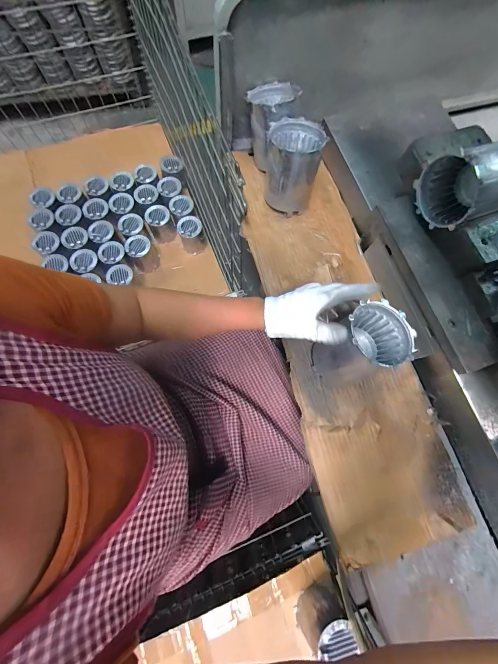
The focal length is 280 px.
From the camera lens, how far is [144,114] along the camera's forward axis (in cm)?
152.4

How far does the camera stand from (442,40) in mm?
544

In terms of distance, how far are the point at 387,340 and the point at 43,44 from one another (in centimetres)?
181.3

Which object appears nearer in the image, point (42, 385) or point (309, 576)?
point (42, 385)

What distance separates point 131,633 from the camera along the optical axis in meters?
0.219

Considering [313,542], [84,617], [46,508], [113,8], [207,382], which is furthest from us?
[113,8]

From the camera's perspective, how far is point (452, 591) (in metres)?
0.394

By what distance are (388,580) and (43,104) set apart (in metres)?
2.083

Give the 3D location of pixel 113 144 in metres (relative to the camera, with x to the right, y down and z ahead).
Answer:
(-0.631, -0.876, 1.315)

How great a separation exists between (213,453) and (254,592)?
13.73 inches

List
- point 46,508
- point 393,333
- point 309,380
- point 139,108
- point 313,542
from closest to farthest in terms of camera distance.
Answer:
point 46,508
point 393,333
point 309,380
point 313,542
point 139,108

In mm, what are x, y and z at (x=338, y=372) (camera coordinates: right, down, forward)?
(137, 63, 432)

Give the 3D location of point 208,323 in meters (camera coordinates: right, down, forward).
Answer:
(-0.061, -0.013, 0.422)

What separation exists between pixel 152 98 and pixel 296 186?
108.8 centimetres

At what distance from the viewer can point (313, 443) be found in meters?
0.431

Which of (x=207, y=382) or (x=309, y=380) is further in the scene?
(x=207, y=382)

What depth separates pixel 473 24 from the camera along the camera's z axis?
1.708ft

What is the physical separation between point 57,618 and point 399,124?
2.467 feet

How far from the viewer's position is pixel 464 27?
52.4 centimetres

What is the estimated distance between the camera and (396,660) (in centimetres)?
23.4

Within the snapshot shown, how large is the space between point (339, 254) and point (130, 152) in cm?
132.3

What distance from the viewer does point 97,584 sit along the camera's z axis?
197 mm

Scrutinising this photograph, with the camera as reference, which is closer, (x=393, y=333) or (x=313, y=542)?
(x=393, y=333)
